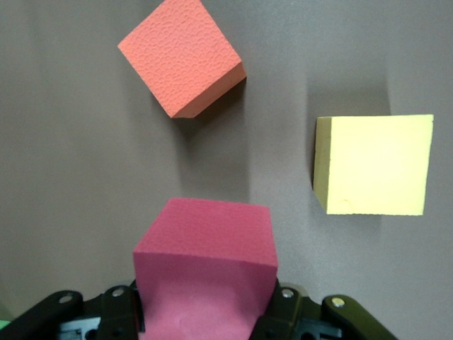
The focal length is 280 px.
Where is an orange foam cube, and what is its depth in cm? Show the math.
Location: (181, 57)
Opposite edges: (146, 83), (219, 29)
Span in pixels = √((219 − 146)² + (83 − 29)²) = 91 px
Actual span ≈ 5.9 cm
Distance = focal length × actual span ÷ span in pixels = 280 × 5.9 ÷ 91 = 18.2 cm
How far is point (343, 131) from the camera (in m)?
0.172
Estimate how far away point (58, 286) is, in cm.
29.7
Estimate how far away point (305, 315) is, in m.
0.106
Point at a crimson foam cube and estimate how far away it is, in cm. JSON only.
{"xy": [205, 268], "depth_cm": 10.8}
